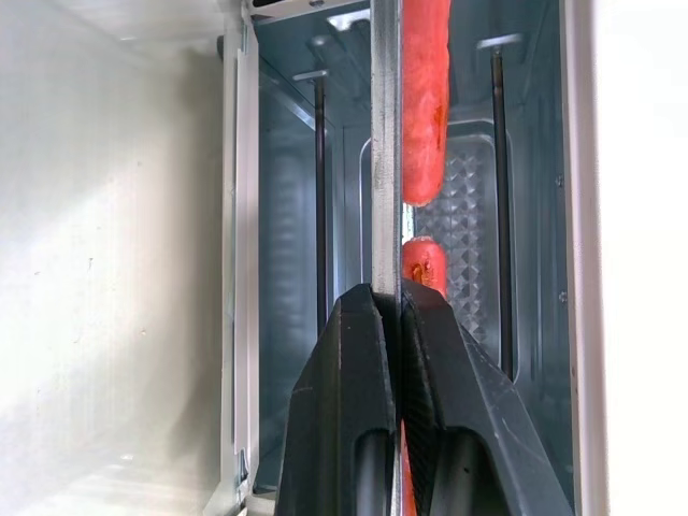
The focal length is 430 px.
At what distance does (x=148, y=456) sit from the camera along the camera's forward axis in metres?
0.214

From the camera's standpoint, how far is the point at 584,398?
0.149 m

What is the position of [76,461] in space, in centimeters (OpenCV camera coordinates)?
(-11.0, 8.5, 17.6)

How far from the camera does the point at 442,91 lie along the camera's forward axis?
0.355 feet

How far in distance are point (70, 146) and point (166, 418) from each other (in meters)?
0.144

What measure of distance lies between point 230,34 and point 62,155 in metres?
0.093

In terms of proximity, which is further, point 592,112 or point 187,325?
point 187,325

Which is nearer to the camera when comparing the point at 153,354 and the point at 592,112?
the point at 592,112

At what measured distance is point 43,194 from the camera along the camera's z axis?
0.174 meters

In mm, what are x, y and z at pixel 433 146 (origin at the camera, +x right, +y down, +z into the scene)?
(24, -29, 109)

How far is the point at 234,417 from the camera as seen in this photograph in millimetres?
187

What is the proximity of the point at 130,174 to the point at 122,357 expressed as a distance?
93 millimetres

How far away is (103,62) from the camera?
0.688ft

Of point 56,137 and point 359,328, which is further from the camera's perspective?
point 56,137

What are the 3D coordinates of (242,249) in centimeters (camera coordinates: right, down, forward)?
(-4.3, -0.4, 19.1)

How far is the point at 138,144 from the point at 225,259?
0.294ft

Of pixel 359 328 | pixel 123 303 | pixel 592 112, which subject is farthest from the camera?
pixel 123 303

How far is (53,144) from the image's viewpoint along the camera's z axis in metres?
0.181

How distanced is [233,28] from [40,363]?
0.547ft

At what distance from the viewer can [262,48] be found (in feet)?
0.745

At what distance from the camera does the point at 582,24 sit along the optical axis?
0.144 metres

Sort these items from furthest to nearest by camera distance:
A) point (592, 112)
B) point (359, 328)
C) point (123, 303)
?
1. point (123, 303)
2. point (592, 112)
3. point (359, 328)

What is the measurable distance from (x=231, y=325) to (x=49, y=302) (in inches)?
2.88
